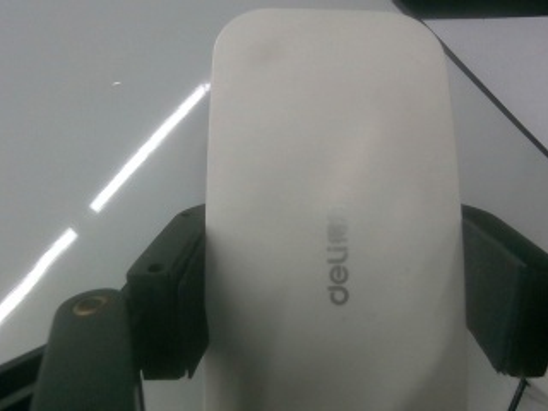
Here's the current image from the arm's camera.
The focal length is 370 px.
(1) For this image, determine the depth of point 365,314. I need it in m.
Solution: 0.085
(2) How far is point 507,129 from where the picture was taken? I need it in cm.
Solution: 26.1
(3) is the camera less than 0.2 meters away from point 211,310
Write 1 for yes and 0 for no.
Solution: 1
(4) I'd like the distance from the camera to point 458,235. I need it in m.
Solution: 0.088
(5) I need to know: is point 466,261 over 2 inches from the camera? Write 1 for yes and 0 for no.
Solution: 1
